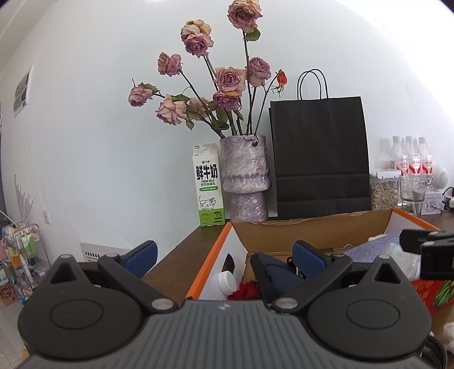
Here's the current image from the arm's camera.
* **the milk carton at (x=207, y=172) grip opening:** 70 mm
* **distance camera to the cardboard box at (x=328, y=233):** 349 mm
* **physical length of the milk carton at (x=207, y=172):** 234 mm
